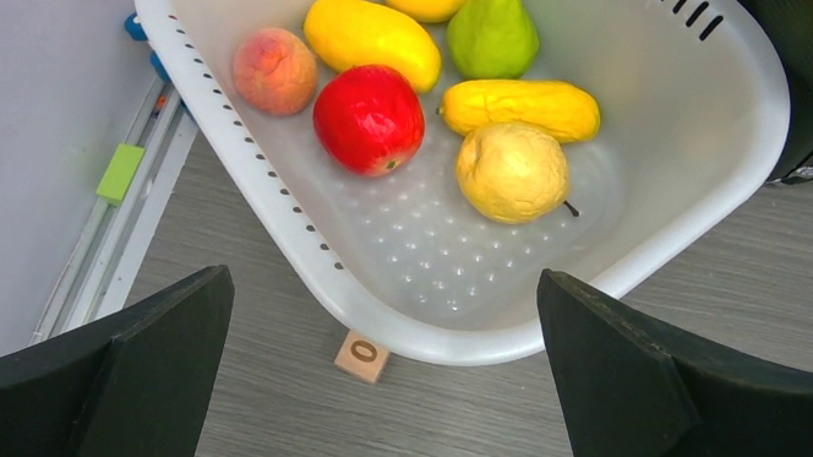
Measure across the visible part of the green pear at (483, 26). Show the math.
Real size ≈ 6.5 cm
Opposite edges: (447, 35), (529, 16)
Apparent size = √((529 − 447)² + (35 − 16)²) = 84 px
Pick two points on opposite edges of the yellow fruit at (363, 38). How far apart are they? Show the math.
Real size ≈ 11.5 cm
Opposite edges: (303, 23), (440, 59)
Apparent size = √((440 − 303)² + (59 − 23)²) = 142 px
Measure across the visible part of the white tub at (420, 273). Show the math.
Real size ≈ 29.6 cm
Opposite edges: (209, 142), (783, 142)
Apparent size = 783 − 209 = 574 px
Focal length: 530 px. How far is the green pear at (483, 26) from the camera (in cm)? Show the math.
Distance from the camera = focal length × real size / apparent size = 530 × 6.5 / 84 = 41.0 cm
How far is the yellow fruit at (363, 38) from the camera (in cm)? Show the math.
Distance from the camera = focal length × real size / apparent size = 530 × 11.5 / 142 = 42.9 cm
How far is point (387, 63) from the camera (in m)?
0.41
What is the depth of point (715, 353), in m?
0.09
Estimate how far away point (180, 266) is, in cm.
40.0
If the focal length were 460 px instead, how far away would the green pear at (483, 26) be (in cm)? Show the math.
Distance from the camera = focal length × real size / apparent size = 460 × 6.5 / 84 = 35.6 cm
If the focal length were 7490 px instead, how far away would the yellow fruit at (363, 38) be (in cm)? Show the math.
Distance from the camera = focal length × real size / apparent size = 7490 × 11.5 / 142 = 606.6 cm
